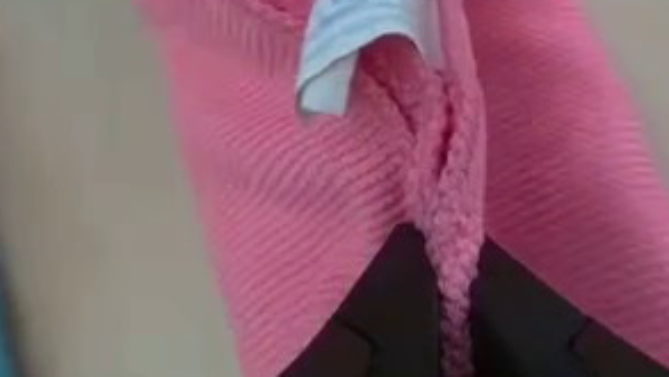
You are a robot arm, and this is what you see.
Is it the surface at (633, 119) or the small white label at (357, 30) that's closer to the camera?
small white label at (357, 30)
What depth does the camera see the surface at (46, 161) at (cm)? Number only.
19.4
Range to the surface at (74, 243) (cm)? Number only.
18.4
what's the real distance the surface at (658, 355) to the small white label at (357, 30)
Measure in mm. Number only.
73
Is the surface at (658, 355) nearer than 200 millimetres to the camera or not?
yes
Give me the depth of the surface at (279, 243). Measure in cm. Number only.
12.2
